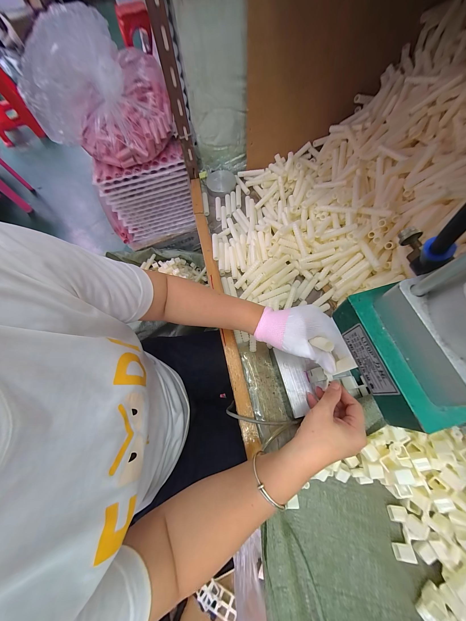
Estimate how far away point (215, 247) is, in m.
0.506
